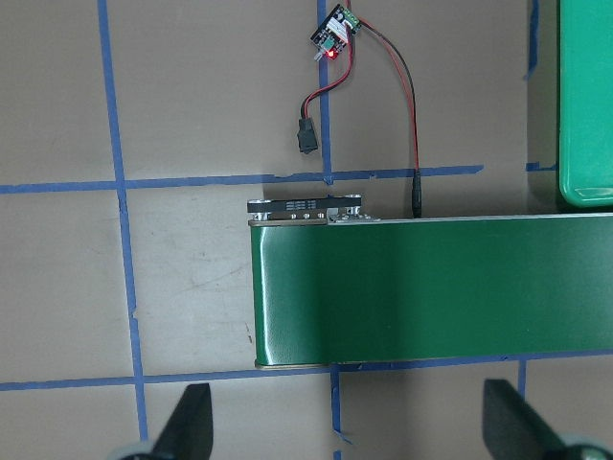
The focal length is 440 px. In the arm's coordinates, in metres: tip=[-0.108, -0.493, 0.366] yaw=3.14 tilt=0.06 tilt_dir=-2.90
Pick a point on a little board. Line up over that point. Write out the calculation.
Little board: at (336, 34)
Going straight down, the gripper lands at: (307, 258)
Gap right in the image ≈ 0.042 m
Gap up in the image ≈ 0.240 m
Image right, in the arm's axes = (cos(yaw), sin(yaw)) = (cos(3.14), sin(3.14)) = (-1.000, 0.002)
Image up, in the arm's axes = (-sin(yaw), cos(yaw)) = (-0.002, -1.000)
Move = gap right × image right + gap up × image up = 0.042 × (-1.000, 0.002) + 0.240 × (-0.002, -1.000) = (-0.042, -0.240) m
Goal = tip + move = (-0.108, -0.493) + (-0.042, -0.240) = (-0.150, -0.733) m
Distance to move = √((-0.042)² + (-0.240)²) = 0.244 m
Lined up before moving (within 0.02 m)? 0.244 ≥ 0.02, so no
